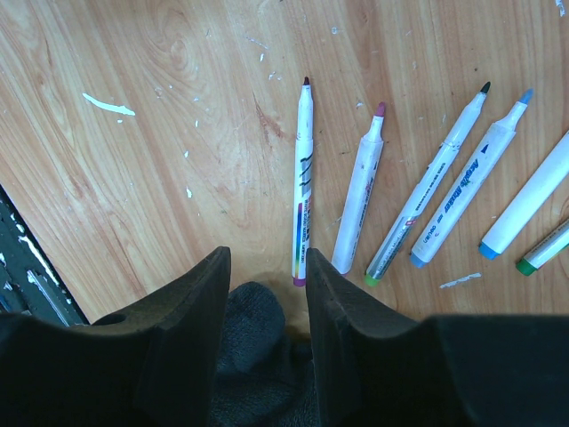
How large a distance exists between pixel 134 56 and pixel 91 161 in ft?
0.253

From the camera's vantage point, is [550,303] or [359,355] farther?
[550,303]

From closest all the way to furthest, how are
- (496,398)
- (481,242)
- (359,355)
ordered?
(496,398), (359,355), (481,242)

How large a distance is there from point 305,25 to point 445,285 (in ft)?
0.595

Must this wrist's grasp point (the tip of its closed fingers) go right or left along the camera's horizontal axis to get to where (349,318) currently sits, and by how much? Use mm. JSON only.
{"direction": "right", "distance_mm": 21}

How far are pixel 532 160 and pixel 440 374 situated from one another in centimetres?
20.2

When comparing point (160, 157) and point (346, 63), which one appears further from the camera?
point (160, 157)

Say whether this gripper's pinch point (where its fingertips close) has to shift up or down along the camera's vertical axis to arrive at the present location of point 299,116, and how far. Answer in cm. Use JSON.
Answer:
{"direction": "up", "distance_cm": 7.1}

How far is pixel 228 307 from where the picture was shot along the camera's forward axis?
8.32 inches

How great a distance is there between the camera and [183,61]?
0.193 meters

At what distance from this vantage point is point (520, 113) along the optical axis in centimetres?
17.3

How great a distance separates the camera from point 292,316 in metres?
0.259

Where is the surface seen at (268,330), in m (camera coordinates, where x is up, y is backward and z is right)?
(-0.074, -0.214, -0.008)

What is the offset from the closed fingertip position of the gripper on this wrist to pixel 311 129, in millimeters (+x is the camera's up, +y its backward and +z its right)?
(65, -43, 23)

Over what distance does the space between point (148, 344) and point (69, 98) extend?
21.0 cm

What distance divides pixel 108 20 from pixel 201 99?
0.065 metres

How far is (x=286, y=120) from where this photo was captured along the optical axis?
19.9 centimetres

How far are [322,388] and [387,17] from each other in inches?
6.65

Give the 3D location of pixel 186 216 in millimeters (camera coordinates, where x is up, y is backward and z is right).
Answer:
(-4, -236, -65)

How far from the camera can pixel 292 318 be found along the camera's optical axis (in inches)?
10.21

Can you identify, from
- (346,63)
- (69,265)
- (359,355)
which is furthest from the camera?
(69,265)

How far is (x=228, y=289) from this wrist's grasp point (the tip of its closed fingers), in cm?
2.1

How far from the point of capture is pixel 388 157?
0.199 metres

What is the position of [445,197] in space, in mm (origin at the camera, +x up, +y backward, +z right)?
(8, -201, 96)

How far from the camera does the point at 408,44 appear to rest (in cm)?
17.4

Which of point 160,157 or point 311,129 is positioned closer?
point 311,129

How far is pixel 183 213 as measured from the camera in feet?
0.770
